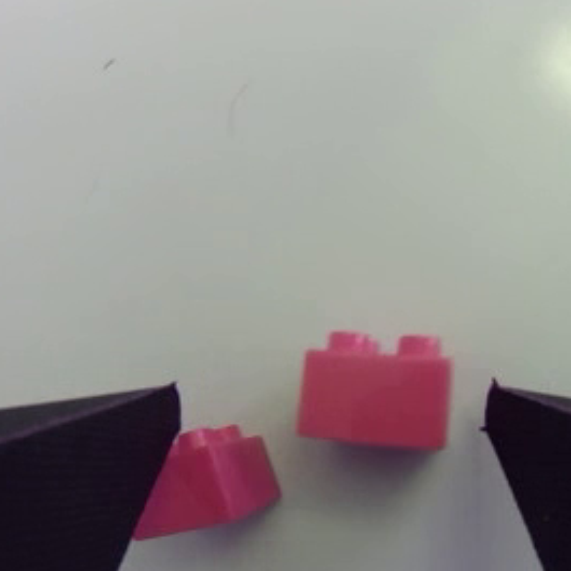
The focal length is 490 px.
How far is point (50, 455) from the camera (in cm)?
6.0
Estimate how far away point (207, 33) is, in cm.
17.7
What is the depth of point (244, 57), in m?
0.168
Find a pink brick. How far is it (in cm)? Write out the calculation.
Pixel: (373, 395)
Edge pixels: (302, 384), (449, 394)
Size in the image = √((449 - 302)² + (394 - 384)²) = 147 px
Real size ≈ 3.1 cm
Distance = focal length · real size / size in the image = 490 · 3.1 / 147 = 10.3 cm
